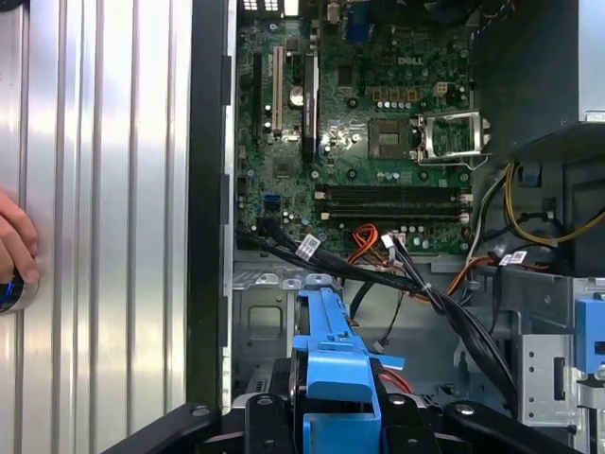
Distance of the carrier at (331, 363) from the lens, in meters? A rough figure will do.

Its depth is about 0.11 m.

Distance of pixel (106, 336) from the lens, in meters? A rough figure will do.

Its depth is about 0.40 m.

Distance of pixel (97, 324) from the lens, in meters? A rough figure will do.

Its depth is about 0.40 m.

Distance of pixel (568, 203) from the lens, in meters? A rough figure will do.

Its depth is about 0.39 m.

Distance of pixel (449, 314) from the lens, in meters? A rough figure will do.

Its depth is about 0.32 m.

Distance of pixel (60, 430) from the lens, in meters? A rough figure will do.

Its depth is about 0.40 m.

